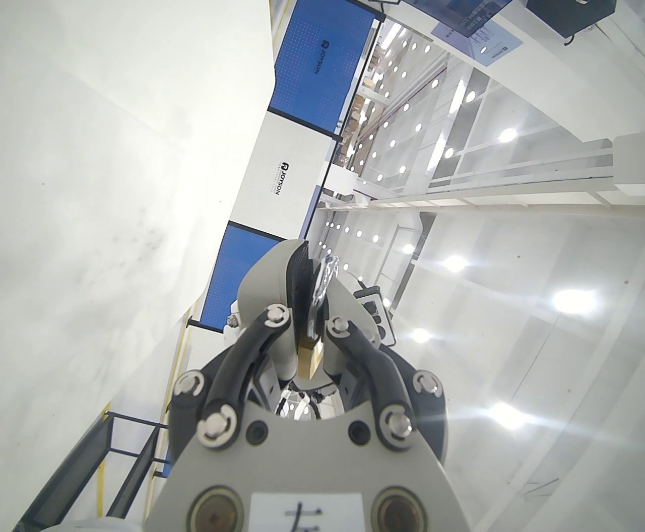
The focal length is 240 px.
Input: Range to point [169, 191], in meters? Answer in JSON.
Output: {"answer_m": 0.260}
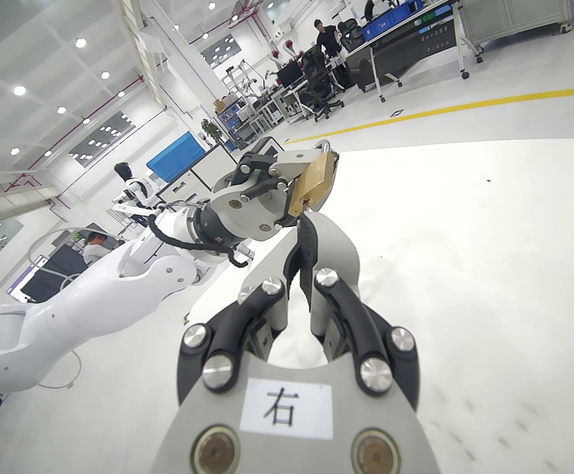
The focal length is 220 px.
Input: Range to point [102, 74], in meters? Answer in JSON.
Output: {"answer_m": 4.630}
